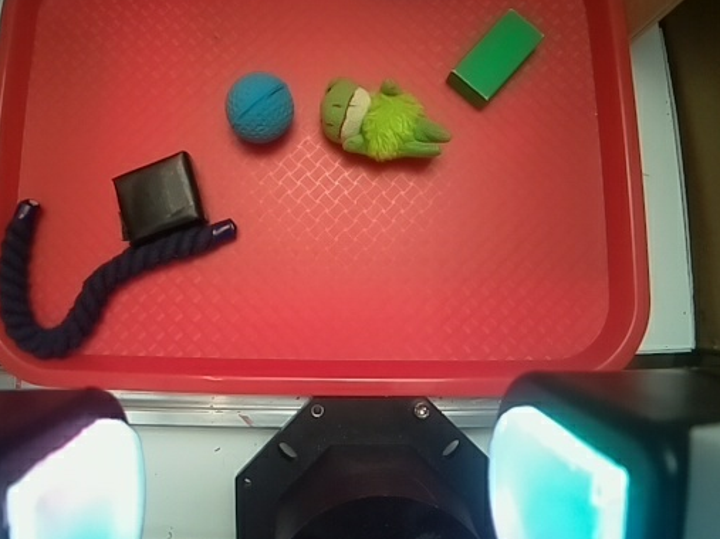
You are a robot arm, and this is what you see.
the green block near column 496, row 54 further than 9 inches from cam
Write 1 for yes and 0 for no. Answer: 1
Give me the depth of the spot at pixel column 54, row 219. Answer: 11.1 inches.
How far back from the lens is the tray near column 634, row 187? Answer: 12.0 inches.
